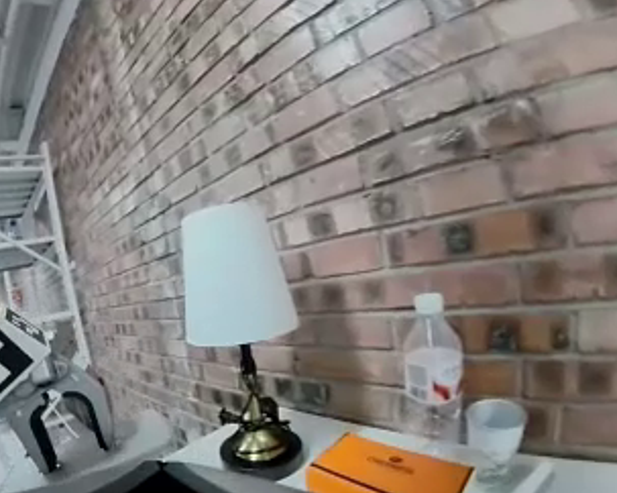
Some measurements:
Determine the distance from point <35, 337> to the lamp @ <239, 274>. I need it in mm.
192 millimetres
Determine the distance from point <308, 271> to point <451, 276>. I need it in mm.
145 millimetres
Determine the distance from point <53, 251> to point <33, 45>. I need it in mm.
895 millimetres
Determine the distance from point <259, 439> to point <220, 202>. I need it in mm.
304 millimetres
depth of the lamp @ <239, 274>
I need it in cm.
23.3 centimetres
